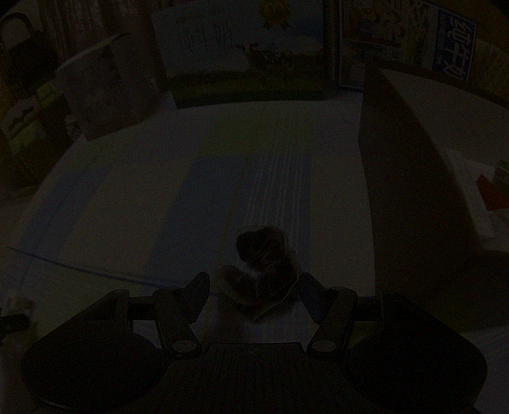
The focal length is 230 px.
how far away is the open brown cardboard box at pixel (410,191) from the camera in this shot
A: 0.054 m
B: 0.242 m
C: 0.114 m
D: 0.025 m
C: 0.114 m

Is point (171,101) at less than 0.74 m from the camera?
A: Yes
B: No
A: Yes

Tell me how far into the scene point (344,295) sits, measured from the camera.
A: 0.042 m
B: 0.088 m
B: 0.088 m

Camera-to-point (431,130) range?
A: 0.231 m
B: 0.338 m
A: 0.231 m

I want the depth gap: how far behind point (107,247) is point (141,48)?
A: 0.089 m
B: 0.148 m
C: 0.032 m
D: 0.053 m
B: 0.148 m

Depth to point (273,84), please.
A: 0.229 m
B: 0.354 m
B: 0.354 m

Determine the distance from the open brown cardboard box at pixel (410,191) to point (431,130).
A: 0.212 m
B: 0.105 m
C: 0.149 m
A: 0.212 m

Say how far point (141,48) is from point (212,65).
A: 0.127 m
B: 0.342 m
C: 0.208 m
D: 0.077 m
C: 0.208 m

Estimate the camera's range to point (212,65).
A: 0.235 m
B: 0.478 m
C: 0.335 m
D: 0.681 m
C: 0.335 m

